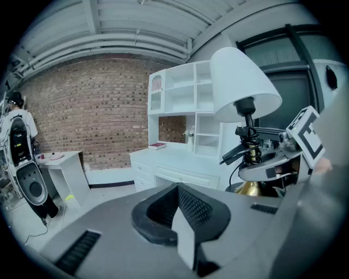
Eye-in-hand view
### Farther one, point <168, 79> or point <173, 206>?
Point <168, 79>

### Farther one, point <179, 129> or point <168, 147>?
Point <179, 129>

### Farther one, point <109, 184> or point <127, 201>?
Point <109, 184>

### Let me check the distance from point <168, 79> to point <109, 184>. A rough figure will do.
1.98 m

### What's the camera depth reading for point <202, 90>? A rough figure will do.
0.91 m

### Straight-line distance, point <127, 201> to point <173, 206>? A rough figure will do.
0.05 m

